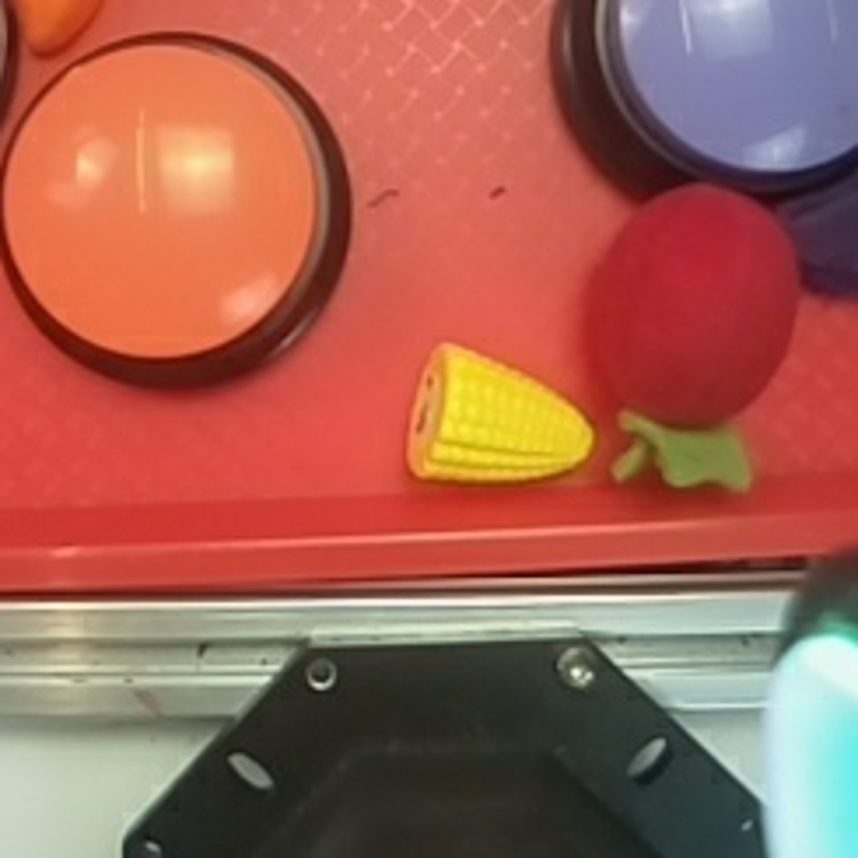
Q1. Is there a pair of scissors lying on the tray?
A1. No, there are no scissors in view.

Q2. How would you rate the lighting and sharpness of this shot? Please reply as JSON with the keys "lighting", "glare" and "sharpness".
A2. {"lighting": "bright", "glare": "reflections on the shiny domes", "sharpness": "slightly soft"}

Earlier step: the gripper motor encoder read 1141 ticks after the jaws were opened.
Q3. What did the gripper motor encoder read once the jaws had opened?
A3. 1141 ticks

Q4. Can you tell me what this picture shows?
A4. A red tray holds a toy corn cob, a round red toy with a green leafy top, and large orange and blue-purple domed buttons, with a black bracket below and a glowing teal object at the lower right.

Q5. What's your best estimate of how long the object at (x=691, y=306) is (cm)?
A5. around 6.7 centimeters

